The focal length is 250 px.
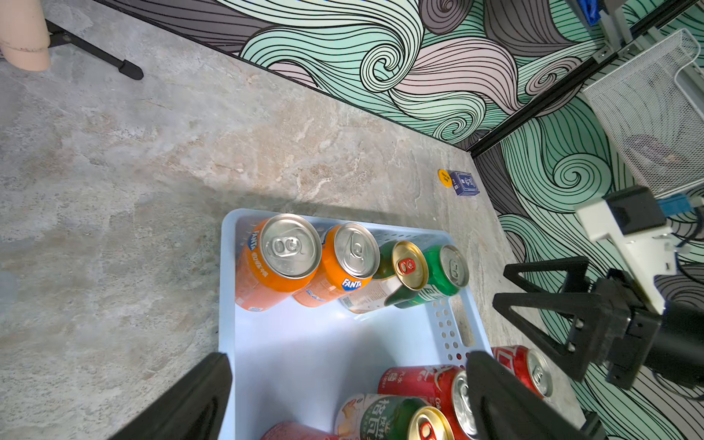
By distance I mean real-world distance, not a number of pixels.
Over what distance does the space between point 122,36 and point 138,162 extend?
185 mm

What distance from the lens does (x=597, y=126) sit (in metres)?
0.619

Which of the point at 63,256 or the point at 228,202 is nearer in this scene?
the point at 63,256

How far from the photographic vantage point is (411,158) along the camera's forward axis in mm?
603

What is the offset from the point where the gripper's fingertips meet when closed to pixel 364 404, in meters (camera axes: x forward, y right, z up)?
(0.157, 0.018, -0.122)

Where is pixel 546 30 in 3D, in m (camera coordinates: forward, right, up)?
(0.539, 0.437, 0.397)

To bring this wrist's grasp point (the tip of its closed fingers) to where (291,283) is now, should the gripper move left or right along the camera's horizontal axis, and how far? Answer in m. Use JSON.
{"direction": "left", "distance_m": 0.045}

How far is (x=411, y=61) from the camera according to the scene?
0.537 meters

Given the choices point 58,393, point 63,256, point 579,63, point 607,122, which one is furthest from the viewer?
point 579,63

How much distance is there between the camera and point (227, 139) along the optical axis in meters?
0.346

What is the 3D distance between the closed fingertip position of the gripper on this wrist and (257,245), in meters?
0.128

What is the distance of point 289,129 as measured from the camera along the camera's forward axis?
418mm

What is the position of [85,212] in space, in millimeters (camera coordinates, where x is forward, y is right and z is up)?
(232, -247, 10)

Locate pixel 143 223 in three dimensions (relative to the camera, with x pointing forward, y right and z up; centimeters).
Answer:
(25.3, -20.9, 0.1)

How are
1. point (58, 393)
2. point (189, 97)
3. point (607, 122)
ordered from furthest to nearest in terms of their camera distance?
point (607, 122)
point (189, 97)
point (58, 393)

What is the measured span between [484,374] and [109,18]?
1.725 feet

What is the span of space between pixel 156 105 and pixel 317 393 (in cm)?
38.1

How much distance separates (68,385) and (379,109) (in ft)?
2.154

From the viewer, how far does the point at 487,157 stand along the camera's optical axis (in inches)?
32.44

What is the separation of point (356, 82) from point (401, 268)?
0.445 meters

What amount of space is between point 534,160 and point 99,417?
96.4 centimetres

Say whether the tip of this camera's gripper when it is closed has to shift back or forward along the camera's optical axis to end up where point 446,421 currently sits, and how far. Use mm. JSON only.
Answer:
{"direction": "forward", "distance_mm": 120}

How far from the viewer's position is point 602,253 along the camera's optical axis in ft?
1.975

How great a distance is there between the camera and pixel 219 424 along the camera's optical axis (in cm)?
8.7

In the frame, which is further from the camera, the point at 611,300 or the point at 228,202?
the point at 228,202

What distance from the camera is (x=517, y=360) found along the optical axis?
330mm
